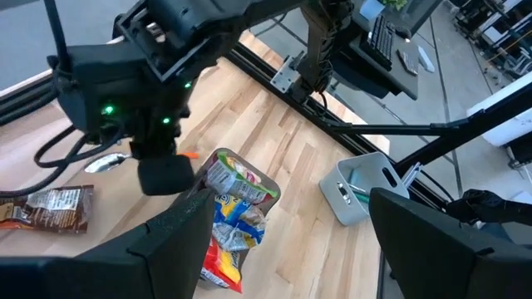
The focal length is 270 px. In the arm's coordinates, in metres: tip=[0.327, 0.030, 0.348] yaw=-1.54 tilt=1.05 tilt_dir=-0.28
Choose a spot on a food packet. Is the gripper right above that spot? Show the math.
Food packet: pixel (50, 208)
Spot straight below the gripper: below the image
Gap right in the image ~ -0.157 m
Gap up in the image ~ 0.096 m
Image right, in the arm's axes = (cos(yaw), sin(yaw)) = (cos(-1.54), sin(-1.54)) = (0.031, -1.000)
Image up, in the arm's axes = (-sin(yaw), cos(yaw)) = (1.000, 0.031)
Move = gap right * image right + gap up * image up = -0.157 * (0.031, -1.000) + 0.096 * (1.000, 0.031) = (0.091, 0.160) m
New position = tip + move = (0.327, 0.030) + (0.091, 0.160) = (0.418, 0.190) m
Distance to move = sqrt(0.091**2 + 0.160**2) = 0.184 m
Lined up (within 0.02 m)? 0.184 >= 0.02, so no
